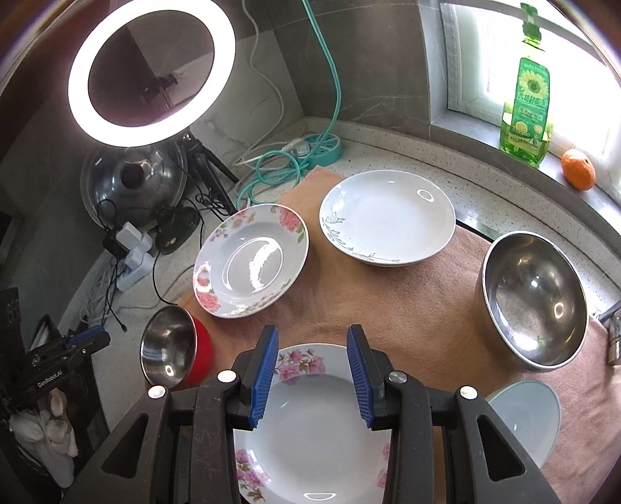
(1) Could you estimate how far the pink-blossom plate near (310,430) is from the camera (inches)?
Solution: 7.8 in.
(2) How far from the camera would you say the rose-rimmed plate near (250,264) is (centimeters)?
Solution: 33.4 cm.
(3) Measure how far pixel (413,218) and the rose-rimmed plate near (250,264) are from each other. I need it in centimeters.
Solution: 23.7 cm.
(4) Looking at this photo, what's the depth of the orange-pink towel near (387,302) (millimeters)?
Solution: 256 mm.
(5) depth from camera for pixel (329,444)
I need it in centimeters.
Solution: 18.5 cm.
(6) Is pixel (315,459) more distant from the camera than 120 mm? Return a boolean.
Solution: True
